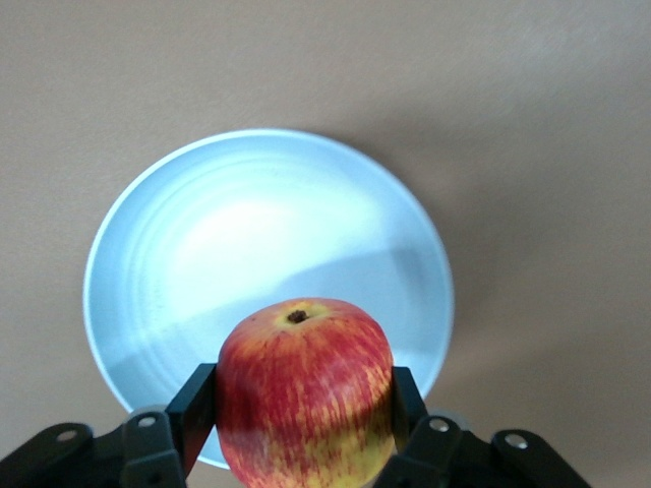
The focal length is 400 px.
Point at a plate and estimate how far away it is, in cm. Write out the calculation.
Pixel: (251, 219)
Endpoints: (85, 275), (445, 257)
Apparent span = sqrt((445 - 85)**2 + (275 - 257)**2) = 360 px
Physical span ~ 18.9 cm
Depth = focal length * physical span / apparent span = 400 * 18.9 / 360 = 21.0 cm
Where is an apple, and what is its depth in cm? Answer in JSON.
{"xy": [303, 375], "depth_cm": 12.4}
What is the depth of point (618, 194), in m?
0.230
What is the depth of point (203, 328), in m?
0.237
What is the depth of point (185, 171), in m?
0.207
